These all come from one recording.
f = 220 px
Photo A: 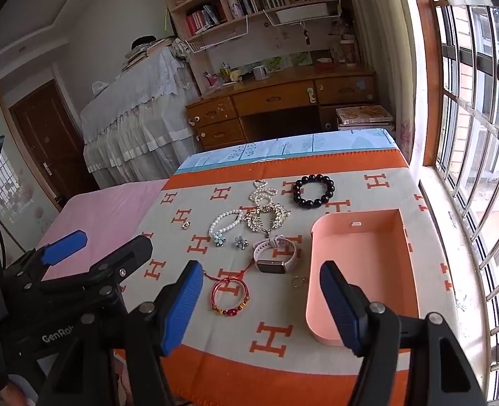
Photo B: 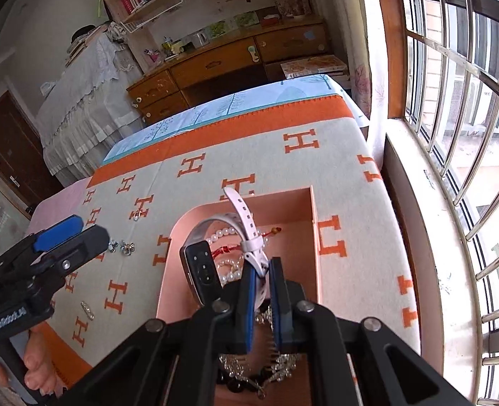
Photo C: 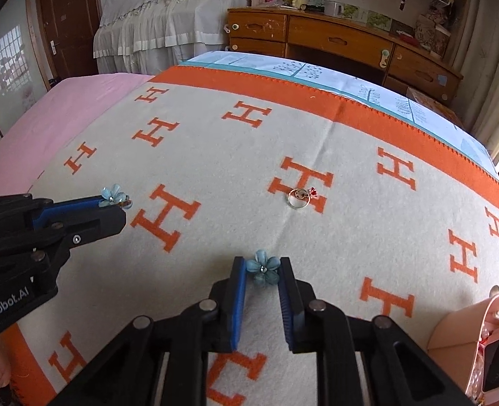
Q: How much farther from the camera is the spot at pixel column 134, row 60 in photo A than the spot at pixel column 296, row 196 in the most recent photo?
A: 118.4cm
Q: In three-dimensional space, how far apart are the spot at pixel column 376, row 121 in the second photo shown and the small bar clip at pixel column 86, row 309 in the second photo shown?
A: 89.0cm
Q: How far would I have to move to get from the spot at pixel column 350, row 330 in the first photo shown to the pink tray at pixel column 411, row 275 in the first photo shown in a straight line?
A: 19.2cm
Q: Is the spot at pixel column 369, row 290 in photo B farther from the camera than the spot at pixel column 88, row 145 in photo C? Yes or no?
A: no
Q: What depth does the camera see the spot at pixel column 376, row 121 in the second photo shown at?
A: 60.7cm
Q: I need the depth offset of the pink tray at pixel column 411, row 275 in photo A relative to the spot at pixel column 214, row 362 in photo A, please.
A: -4.3cm
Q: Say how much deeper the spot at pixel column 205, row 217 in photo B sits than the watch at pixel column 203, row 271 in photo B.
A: 9.3cm
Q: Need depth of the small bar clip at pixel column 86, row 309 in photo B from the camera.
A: 23.7cm
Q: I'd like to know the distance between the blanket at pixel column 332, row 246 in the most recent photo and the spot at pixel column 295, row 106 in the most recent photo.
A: 18.2cm
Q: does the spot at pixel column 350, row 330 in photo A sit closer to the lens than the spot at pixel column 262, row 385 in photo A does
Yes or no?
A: yes
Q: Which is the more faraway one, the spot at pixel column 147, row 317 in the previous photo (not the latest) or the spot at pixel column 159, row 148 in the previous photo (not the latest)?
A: the spot at pixel column 159, row 148 in the previous photo (not the latest)
